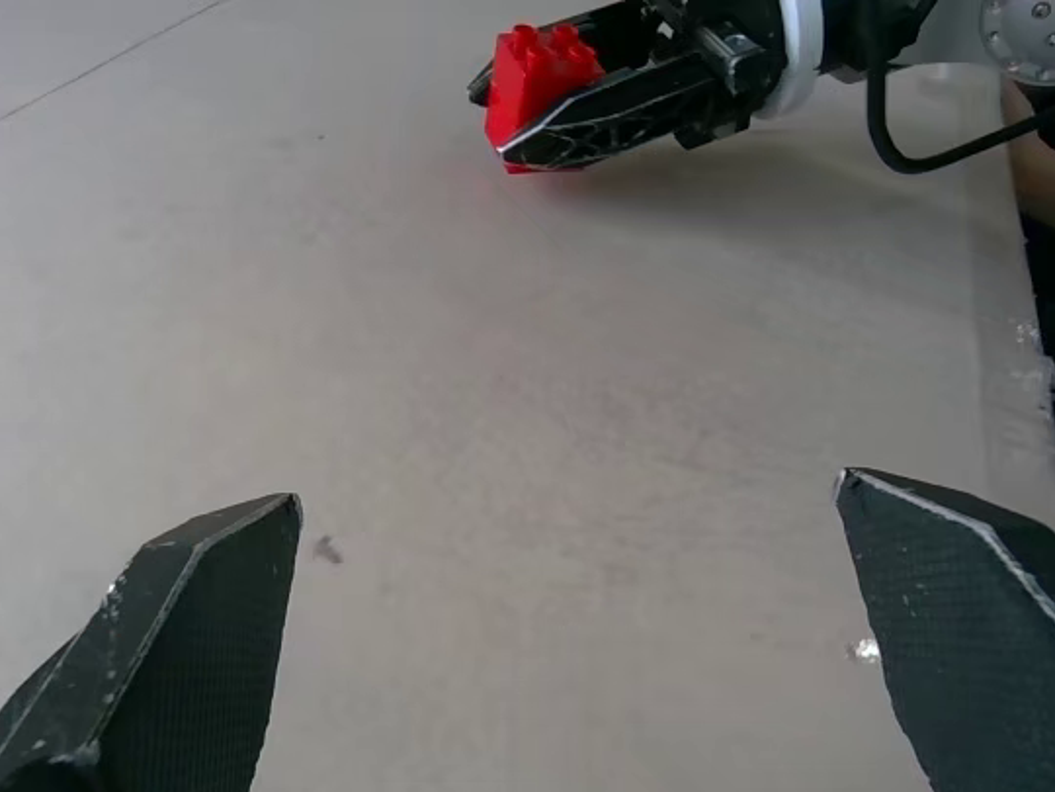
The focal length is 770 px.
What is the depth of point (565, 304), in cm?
25.2
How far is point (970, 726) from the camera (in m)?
0.07
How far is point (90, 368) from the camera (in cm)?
21.4
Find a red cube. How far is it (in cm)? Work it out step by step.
Pixel: (540, 88)
Edges: (486, 102), (577, 37)
Size in pixels = √((577 - 486)² + (102 - 37)²) = 112 px
Real size ≈ 3.9 cm
Depth = focal length · real size / size in pixels = 770 · 3.9 / 112 = 26.8 cm
